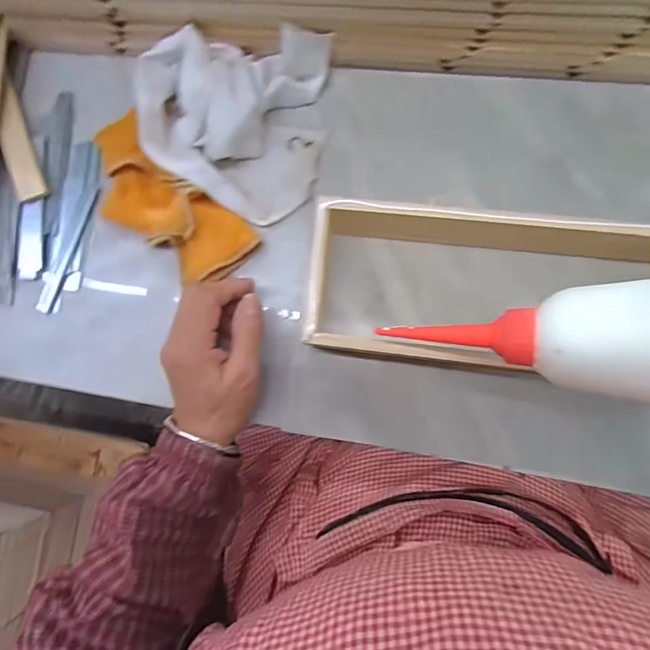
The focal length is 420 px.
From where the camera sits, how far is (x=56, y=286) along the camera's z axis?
36.3 centimetres

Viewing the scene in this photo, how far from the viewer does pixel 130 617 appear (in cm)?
26.0

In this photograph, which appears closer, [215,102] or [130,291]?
[215,102]

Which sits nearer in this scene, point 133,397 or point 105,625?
point 105,625

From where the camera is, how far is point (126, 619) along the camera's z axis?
0.856ft

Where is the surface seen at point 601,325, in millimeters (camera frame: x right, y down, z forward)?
(119, 0, 182)

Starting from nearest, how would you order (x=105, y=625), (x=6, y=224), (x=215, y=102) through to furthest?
(x=105, y=625) < (x=215, y=102) < (x=6, y=224)

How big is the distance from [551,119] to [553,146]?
0.90 inches

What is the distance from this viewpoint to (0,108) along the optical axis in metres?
0.36

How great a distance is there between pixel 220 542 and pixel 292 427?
0.330 ft

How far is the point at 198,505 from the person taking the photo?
28.6cm

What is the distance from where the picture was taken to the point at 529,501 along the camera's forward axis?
1.132 ft

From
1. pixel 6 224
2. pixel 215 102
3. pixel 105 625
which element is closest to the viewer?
pixel 105 625

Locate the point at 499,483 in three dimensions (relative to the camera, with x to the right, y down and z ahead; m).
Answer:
(0.146, 0.132, 0.352)

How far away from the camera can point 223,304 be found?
305 mm

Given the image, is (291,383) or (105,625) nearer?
(105,625)

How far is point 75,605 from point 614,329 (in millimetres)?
337

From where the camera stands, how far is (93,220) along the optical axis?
36.5 centimetres

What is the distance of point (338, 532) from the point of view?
1.048 feet

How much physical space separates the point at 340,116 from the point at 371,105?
2.7 centimetres

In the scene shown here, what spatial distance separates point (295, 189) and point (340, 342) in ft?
0.49

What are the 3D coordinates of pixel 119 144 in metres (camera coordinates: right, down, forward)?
(-0.179, -0.157, 0.368)

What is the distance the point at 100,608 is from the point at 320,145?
14.01 inches
